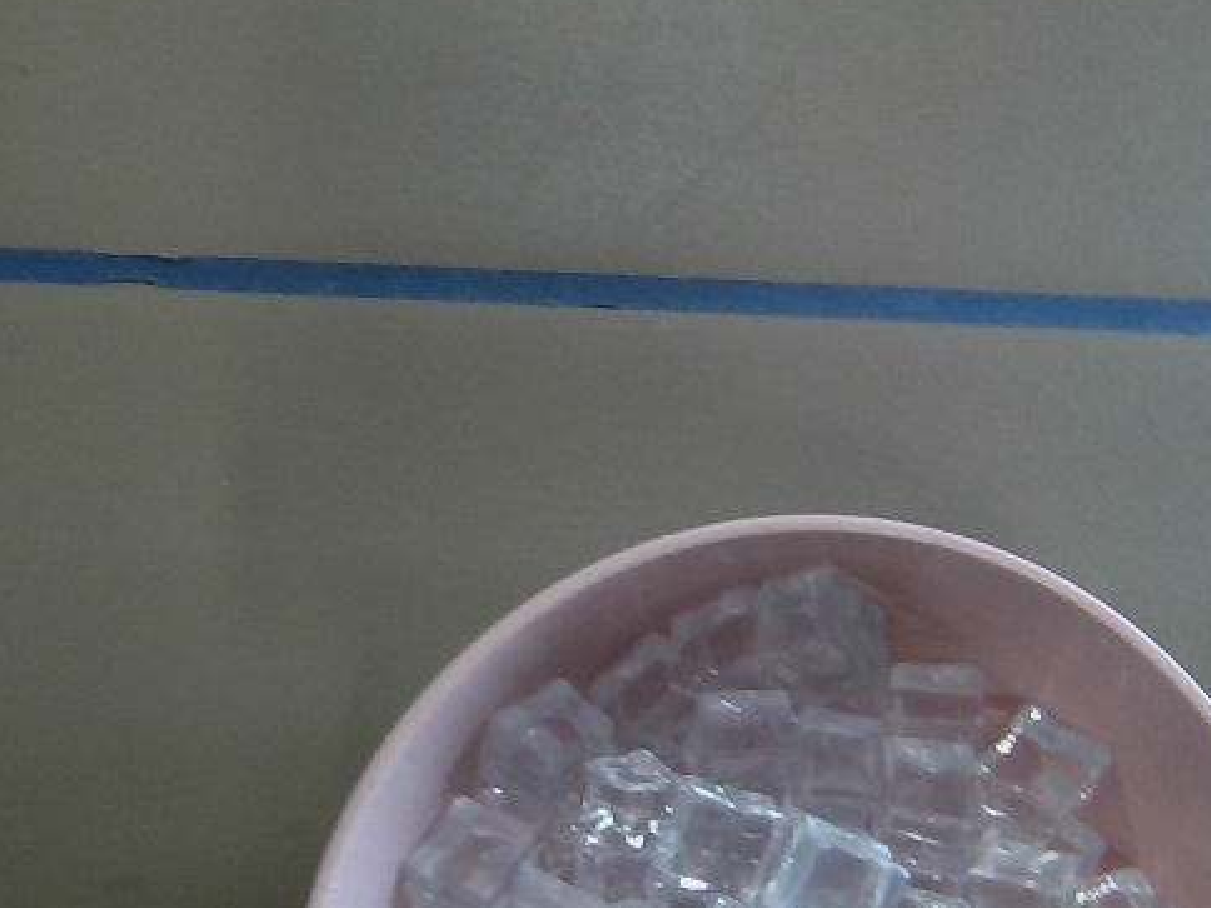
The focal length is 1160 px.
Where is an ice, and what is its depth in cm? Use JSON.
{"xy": [466, 859], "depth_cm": 27.1}
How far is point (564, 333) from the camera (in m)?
0.33
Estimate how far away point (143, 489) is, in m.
0.33
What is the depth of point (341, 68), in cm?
33.8
